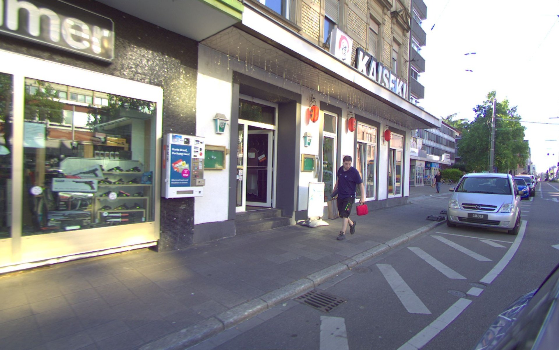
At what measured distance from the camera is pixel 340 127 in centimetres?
927

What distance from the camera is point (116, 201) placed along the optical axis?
5160 millimetres

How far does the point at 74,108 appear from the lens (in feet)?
19.7

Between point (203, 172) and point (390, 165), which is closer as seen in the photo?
point (203, 172)

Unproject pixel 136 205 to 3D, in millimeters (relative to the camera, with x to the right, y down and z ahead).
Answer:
(-2643, 617, 5491)

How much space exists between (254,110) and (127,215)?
16.7 ft

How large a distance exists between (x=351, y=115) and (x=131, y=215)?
7360mm

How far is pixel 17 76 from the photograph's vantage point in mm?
3521

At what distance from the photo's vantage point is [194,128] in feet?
17.6

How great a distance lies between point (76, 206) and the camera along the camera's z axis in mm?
4333

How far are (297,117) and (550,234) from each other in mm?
7218

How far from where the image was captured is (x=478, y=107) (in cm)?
4809

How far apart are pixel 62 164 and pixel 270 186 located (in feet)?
15.6

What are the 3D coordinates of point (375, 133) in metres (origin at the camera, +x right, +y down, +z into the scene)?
(3.97, -1.45, 11.52)

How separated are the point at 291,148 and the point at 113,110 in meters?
4.19

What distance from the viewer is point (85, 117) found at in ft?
21.7

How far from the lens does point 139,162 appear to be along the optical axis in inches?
215

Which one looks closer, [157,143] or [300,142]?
[157,143]

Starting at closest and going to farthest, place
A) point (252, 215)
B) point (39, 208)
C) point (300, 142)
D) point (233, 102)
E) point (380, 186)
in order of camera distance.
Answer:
1. point (39, 208)
2. point (233, 102)
3. point (252, 215)
4. point (300, 142)
5. point (380, 186)

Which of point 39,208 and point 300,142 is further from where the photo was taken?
point 300,142

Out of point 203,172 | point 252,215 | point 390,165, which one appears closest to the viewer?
point 203,172

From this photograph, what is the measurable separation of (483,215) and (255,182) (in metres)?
6.95

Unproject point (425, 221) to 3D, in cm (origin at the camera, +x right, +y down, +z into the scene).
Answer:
(458, 148, 884)
